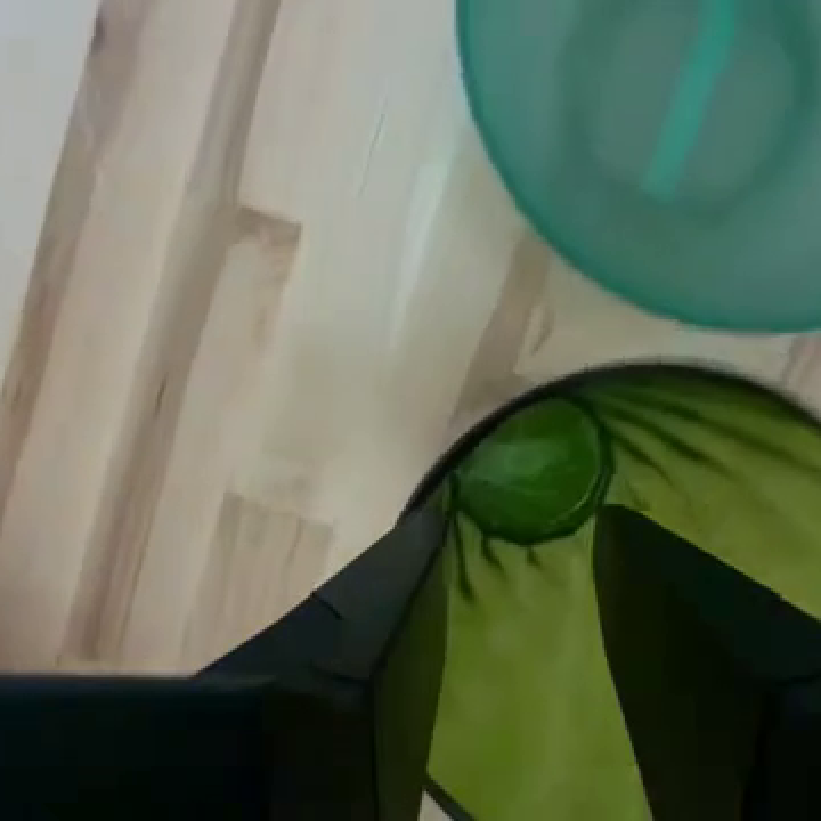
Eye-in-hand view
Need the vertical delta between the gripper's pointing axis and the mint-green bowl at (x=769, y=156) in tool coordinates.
Up by 54 millimeters
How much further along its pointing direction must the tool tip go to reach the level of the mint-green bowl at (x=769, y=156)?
179 millimeters
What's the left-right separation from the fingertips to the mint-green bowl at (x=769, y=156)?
Right by 102 millimeters
